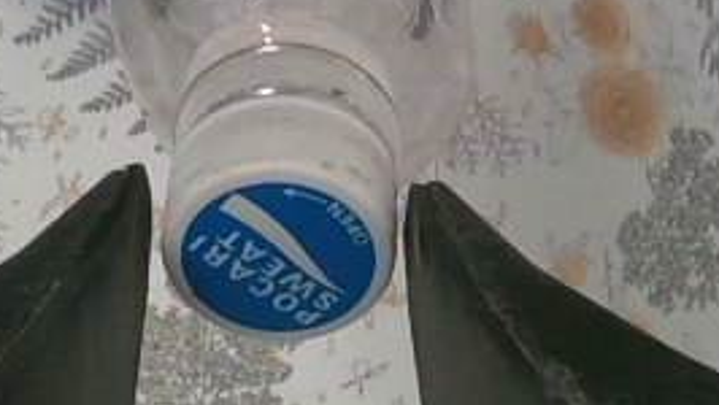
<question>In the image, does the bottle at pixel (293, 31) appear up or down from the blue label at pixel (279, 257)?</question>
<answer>up</answer>
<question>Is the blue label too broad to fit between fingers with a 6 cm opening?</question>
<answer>no</answer>
